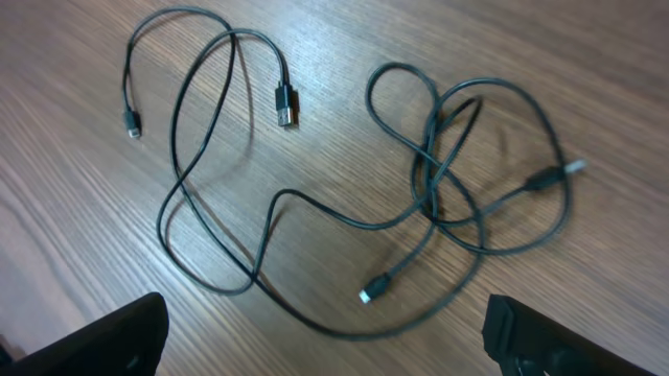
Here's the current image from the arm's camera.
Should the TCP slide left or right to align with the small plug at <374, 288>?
Right.
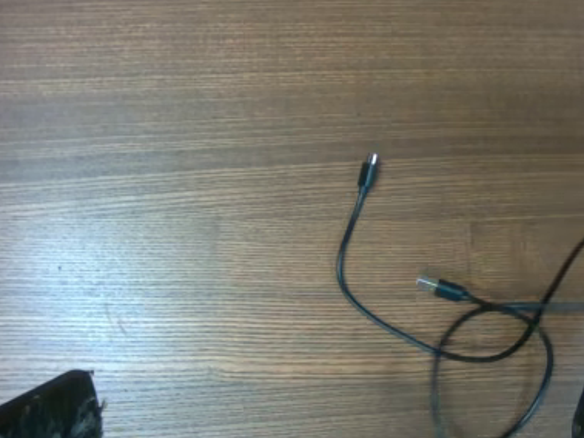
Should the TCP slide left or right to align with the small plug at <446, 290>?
Right.
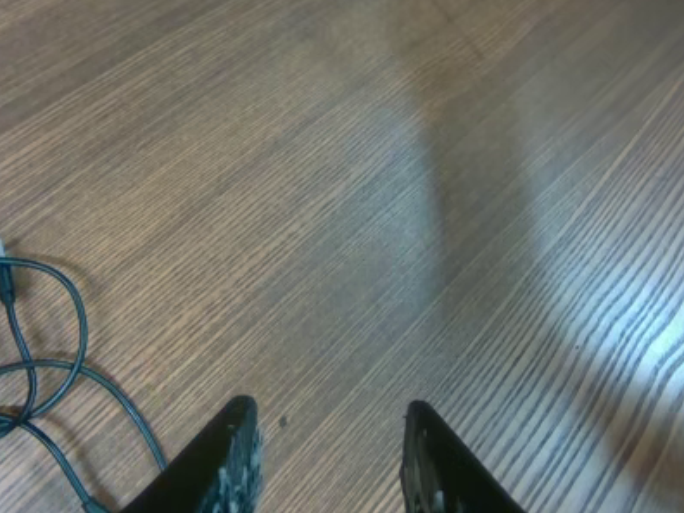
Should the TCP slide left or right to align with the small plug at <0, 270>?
Left.
